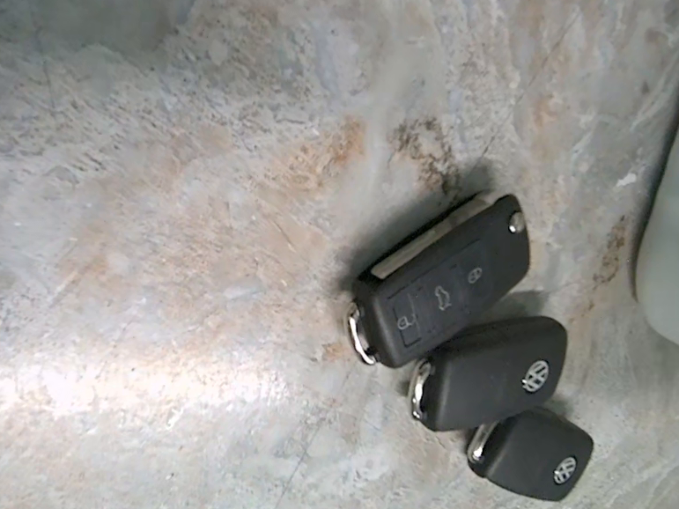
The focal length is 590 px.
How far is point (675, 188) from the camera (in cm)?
22.9
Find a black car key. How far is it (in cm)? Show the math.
Position in the image: (422, 292)
Endpoints: (353, 341), (524, 221)
Apparent size = √((524 − 353)² + (341 − 221)²) = 209 px
True size ≈ 6.5 cm
Distance = focal length × true size ÷ apparent size = 590 × 6.5 ÷ 209 = 18.3 cm
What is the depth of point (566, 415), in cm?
26.3
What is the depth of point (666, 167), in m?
0.24
